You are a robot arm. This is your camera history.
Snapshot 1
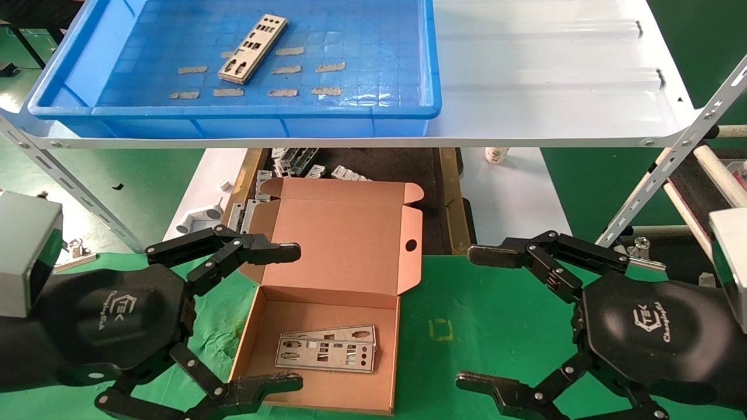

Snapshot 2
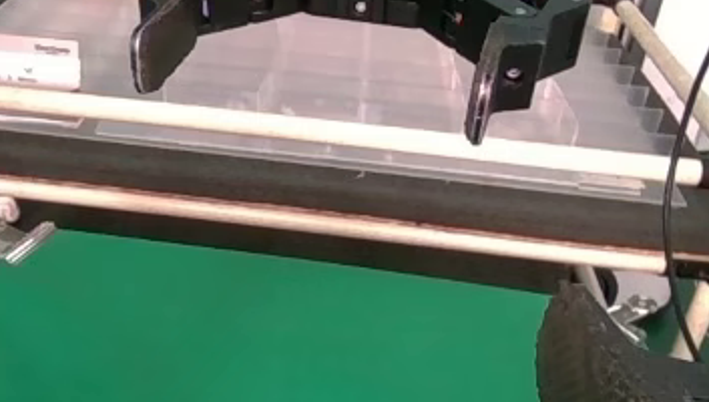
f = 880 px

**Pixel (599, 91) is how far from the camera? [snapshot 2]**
~1260 millimeters.

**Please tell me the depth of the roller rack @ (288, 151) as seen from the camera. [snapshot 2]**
~1033 millimeters.

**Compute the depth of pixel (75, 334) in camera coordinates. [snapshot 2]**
~684 millimeters.

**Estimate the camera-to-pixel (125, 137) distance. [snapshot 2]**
~1014 millimeters.

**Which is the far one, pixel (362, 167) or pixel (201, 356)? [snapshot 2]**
Pixel (362, 167).

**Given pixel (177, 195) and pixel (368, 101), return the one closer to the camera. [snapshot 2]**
Pixel (177, 195).

